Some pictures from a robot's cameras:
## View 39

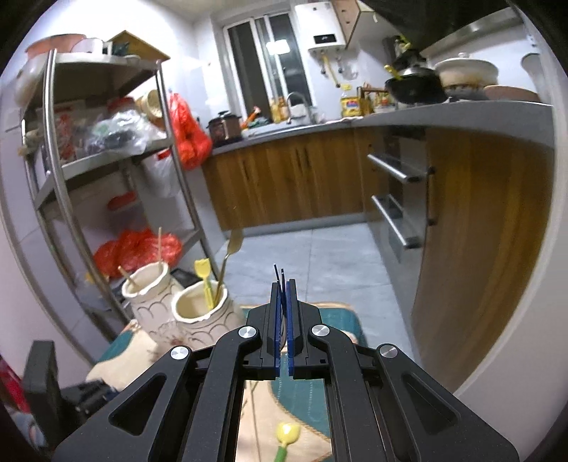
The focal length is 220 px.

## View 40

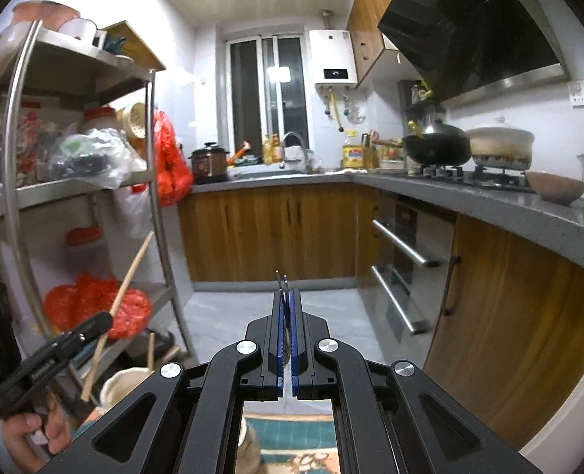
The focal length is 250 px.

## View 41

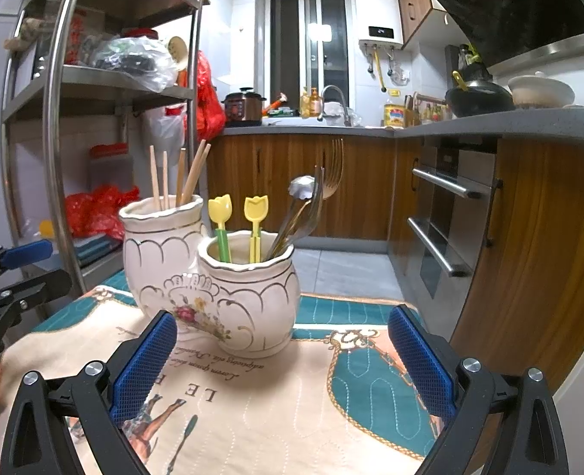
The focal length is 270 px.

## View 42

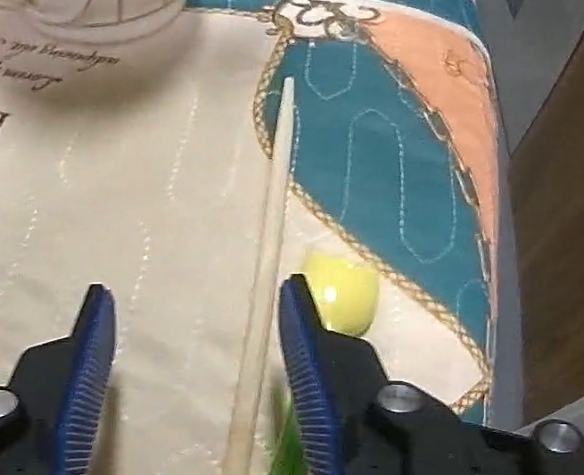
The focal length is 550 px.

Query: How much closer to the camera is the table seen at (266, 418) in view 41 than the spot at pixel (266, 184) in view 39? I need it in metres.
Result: 1.45 meters
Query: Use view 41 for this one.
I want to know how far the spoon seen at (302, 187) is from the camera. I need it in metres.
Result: 0.23 meters
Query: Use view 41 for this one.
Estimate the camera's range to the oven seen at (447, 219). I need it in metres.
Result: 0.73 meters
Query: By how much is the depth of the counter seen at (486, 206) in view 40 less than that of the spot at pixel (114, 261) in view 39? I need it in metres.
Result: 0.27 meters
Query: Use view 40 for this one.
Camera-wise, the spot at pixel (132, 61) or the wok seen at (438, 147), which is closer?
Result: the spot at pixel (132, 61)
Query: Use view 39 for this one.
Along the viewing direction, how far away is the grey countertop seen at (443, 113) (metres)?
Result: 0.26 meters
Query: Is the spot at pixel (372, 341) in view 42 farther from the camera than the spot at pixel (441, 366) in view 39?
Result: nope
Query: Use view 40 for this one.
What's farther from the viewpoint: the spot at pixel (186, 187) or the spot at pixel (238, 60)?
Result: the spot at pixel (238, 60)
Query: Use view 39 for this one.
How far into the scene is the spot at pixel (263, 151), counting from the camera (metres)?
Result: 1.50 meters
